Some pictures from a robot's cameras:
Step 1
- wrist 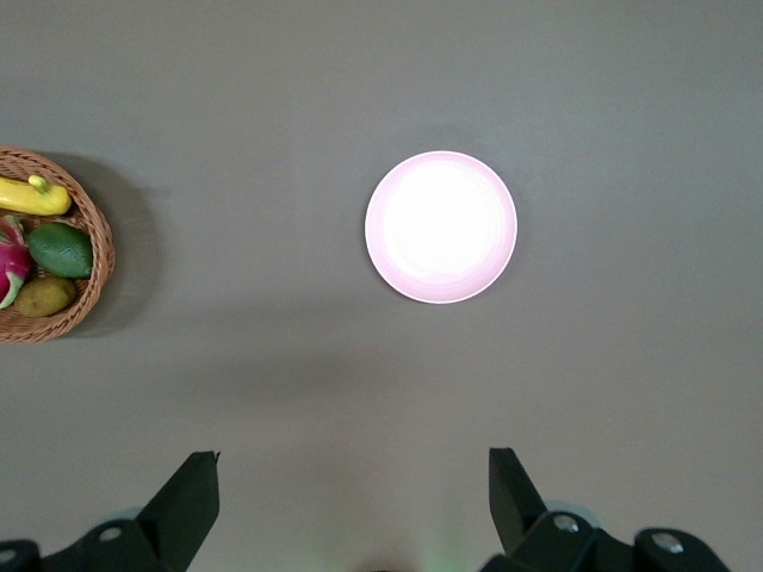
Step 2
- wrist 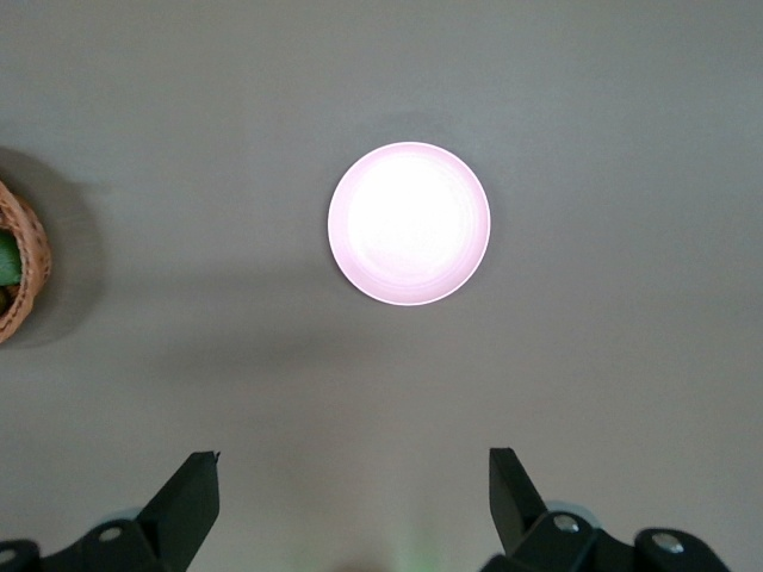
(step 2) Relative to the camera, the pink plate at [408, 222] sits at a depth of 57 cm.
